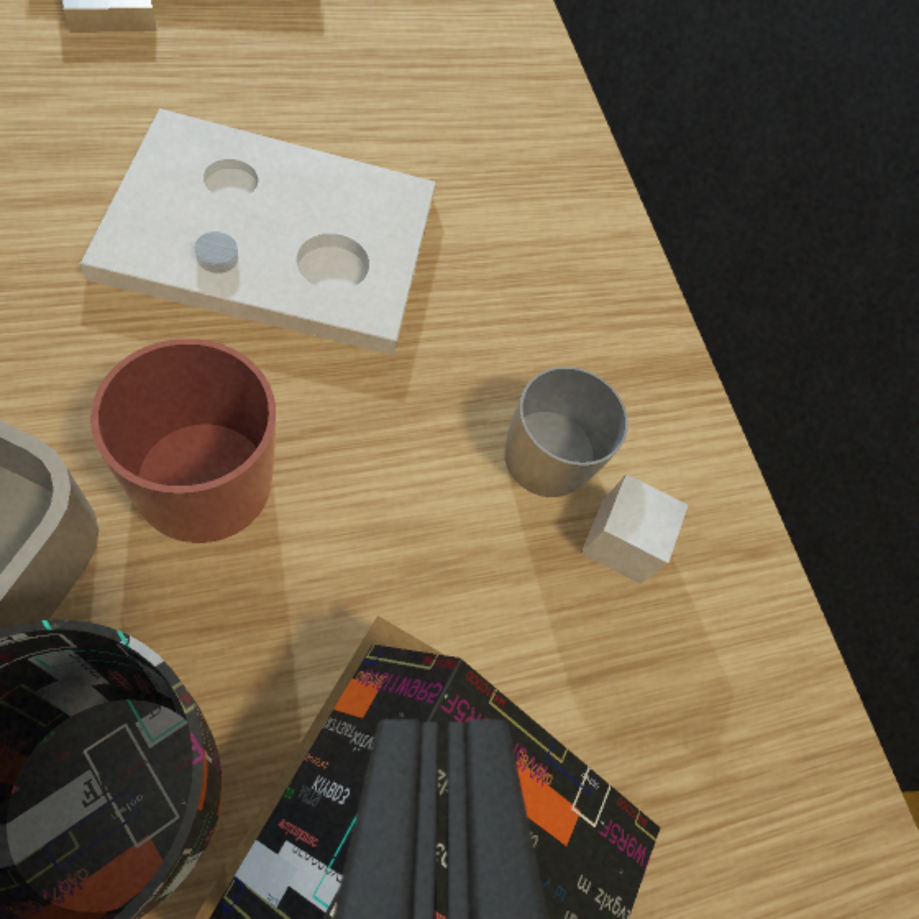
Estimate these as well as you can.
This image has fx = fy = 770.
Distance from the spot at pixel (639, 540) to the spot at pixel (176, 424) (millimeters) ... 184
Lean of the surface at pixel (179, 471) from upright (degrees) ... 90
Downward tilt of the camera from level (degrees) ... 62
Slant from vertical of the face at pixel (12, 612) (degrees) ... 0
